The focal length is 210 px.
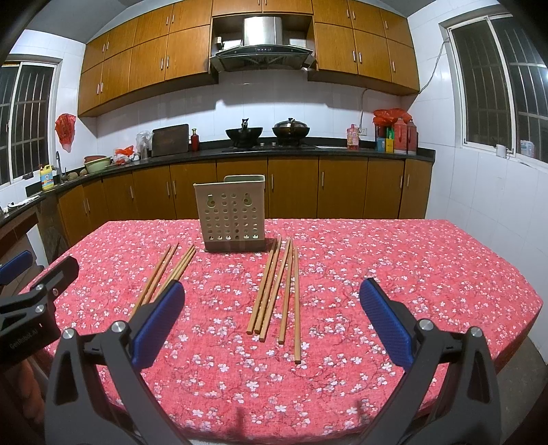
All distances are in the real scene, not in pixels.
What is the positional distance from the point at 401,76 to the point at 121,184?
2755 mm

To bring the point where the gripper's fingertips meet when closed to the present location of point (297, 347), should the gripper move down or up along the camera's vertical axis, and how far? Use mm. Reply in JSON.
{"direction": "down", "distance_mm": 104}

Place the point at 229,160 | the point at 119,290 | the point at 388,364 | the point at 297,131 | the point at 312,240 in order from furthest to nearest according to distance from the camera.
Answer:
the point at 297,131
the point at 229,160
the point at 312,240
the point at 119,290
the point at 388,364

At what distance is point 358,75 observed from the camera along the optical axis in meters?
1.409

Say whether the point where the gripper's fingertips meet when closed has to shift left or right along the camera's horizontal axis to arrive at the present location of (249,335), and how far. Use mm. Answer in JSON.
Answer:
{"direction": "left", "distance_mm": 30}

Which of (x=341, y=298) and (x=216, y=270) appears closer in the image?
(x=341, y=298)

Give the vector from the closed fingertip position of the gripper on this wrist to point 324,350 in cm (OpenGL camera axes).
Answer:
(5.7, -10.9, -7.7)

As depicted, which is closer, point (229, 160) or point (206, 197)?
point (206, 197)

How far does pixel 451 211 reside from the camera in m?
1.335

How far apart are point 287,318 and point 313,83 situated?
2.152 metres

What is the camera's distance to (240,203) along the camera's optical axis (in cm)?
38.3

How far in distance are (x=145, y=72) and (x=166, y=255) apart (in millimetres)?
1914

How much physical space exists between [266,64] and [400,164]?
148.6 centimetres

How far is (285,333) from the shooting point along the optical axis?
0.233 metres

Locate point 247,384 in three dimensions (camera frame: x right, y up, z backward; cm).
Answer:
(-2.7, -16.4, -16.7)

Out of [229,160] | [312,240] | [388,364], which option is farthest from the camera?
[229,160]

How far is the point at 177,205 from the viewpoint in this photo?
155.1 cm

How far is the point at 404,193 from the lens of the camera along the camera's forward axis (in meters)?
1.607

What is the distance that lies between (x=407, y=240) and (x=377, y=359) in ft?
1.204

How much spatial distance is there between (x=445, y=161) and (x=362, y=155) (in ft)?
2.746

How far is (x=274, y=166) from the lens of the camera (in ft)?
4.885

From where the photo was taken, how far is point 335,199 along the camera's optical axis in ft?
5.265

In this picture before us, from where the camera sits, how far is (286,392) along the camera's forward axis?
15.8 cm

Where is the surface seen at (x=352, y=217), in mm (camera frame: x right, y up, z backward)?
(658, 46, -1674)

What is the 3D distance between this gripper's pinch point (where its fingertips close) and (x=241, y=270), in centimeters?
24.2

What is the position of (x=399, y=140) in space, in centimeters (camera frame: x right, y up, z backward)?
(119.3, 78.2, -161.6)
